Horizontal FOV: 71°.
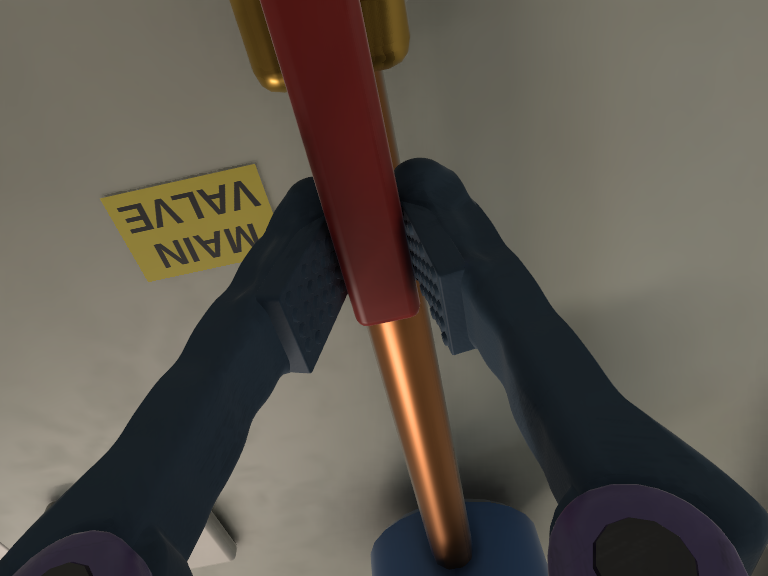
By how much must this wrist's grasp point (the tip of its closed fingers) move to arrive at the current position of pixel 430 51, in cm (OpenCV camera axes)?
(1.8, -6.3, 4.8)

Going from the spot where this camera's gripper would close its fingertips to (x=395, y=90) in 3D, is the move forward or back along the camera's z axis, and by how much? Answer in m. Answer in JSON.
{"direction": "forward", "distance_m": 0.054}

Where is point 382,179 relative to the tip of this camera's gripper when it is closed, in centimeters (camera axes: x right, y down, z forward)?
(0.2, -0.4, -2.8)

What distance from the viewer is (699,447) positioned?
1.104 ft

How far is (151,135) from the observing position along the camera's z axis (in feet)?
0.626

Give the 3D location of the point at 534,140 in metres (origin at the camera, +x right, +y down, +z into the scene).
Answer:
(0.057, -0.056, 0.205)

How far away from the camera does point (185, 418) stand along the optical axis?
0.084 metres

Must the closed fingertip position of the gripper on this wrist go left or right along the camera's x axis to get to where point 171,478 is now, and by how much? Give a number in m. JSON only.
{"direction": "left", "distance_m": 0.029}

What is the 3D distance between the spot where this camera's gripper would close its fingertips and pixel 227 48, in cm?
8.8

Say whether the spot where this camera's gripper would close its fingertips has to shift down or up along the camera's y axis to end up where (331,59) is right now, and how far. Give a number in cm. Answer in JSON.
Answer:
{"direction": "up", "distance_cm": 2.2}

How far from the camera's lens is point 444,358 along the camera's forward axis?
27.0 centimetres

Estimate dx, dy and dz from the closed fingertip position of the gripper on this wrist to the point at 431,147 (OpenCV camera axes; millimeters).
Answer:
(20, -36, 68)

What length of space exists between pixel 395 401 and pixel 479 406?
10.8cm

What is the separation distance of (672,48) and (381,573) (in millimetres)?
287

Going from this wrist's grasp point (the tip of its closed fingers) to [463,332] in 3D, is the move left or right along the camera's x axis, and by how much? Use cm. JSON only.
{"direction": "right", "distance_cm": 1.7}

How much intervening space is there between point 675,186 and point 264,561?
13.41 inches

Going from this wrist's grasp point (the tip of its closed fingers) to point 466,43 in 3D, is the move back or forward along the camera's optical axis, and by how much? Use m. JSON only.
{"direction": "forward", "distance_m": 0.047}

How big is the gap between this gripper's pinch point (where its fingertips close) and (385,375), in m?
0.075

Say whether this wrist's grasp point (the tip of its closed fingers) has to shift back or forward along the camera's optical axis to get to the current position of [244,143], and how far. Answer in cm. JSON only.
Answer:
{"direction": "forward", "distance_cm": 6.1}

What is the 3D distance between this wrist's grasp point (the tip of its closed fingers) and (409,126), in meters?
0.076
